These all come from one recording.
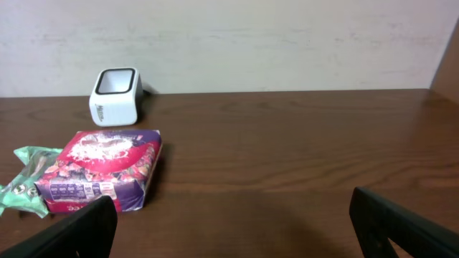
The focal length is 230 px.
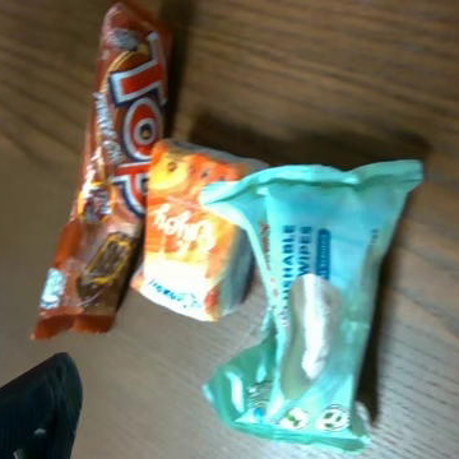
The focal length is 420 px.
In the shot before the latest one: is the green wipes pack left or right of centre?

left

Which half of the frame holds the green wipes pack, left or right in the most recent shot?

right

